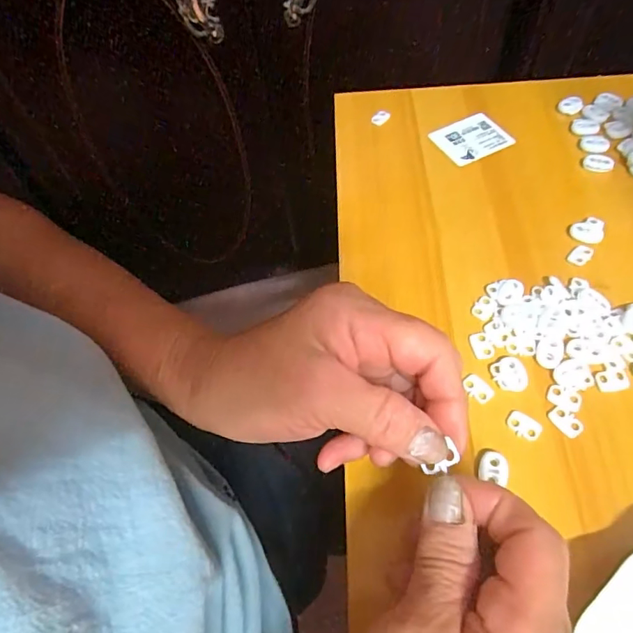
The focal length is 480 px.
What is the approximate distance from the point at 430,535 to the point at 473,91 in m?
0.421

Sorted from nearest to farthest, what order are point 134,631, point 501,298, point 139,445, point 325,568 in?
point 134,631, point 139,445, point 501,298, point 325,568

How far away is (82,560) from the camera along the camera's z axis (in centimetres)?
16.8

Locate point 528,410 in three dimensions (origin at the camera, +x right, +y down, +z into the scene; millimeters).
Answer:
(127, 56, 287)

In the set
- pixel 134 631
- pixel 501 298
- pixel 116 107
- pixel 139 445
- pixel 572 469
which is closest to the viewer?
pixel 134 631

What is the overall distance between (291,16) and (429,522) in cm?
58.8

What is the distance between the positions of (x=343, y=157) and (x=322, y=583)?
397mm

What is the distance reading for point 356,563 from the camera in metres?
0.265

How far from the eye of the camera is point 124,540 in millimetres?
183

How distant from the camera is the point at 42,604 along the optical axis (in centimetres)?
14.9

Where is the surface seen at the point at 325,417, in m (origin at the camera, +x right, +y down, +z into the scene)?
(0.003, 0.040, 0.188)

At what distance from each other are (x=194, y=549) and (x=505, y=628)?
116 mm

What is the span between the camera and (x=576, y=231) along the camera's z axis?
35.3cm

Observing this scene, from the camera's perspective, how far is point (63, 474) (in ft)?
0.584

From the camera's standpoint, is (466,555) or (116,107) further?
(116,107)

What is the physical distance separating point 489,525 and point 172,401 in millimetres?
144

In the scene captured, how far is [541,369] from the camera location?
0.300 m

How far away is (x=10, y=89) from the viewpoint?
516 mm

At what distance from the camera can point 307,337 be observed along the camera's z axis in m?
0.191

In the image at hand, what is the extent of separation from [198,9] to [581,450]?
0.558 meters

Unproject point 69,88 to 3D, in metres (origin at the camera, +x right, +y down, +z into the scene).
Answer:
(-0.280, -0.258, 0.540)

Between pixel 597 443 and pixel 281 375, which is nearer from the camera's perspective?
pixel 281 375
